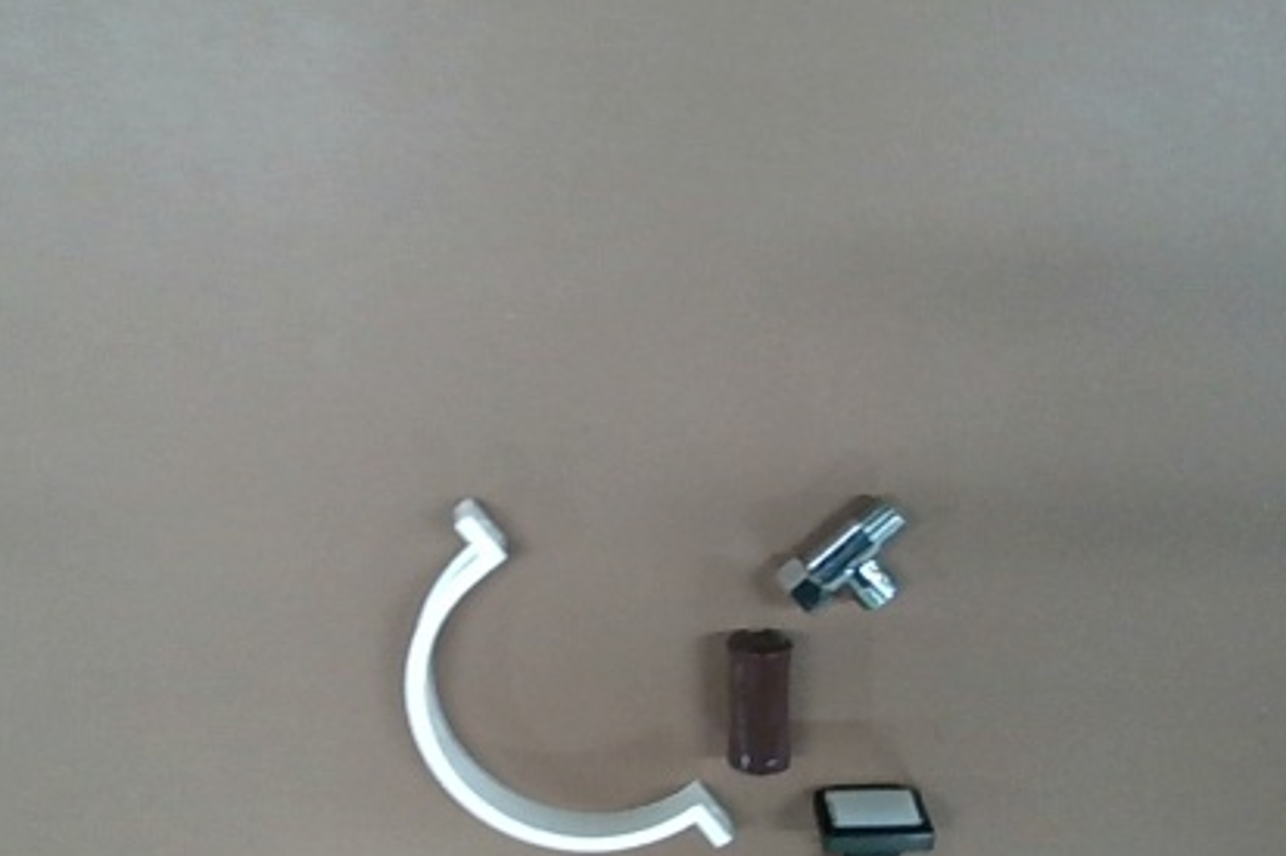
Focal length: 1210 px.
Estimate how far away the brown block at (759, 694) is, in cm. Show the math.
Real span ≈ 6.6 cm
Opposite edges: (759, 630), (759, 776)
Apparent span = 776 - 630 = 146 px
Distance from the camera = focal length * real span / apparent span = 1210 * 6.6 / 146 = 54.7 cm
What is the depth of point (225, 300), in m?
0.514
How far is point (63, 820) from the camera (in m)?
0.591
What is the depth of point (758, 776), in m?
0.575
